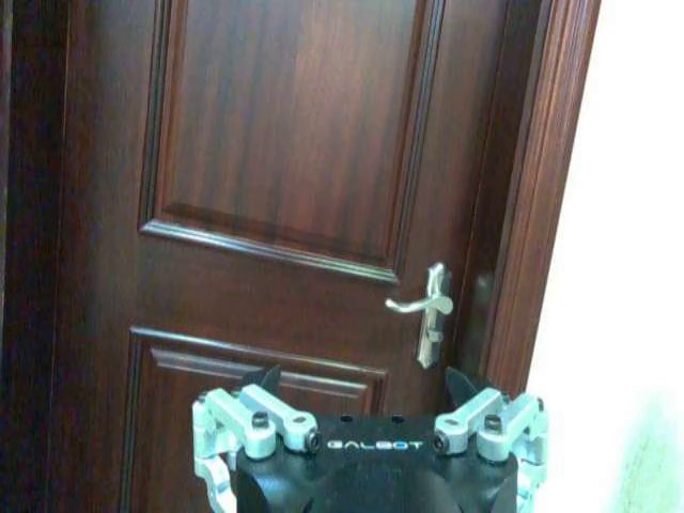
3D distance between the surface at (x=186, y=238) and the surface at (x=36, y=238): 7.3 in
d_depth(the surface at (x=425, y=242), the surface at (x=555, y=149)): 4.7 in
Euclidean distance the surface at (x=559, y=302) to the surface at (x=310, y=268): 15.9 in
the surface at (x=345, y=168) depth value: 22.7 in
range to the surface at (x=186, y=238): 21.9 in
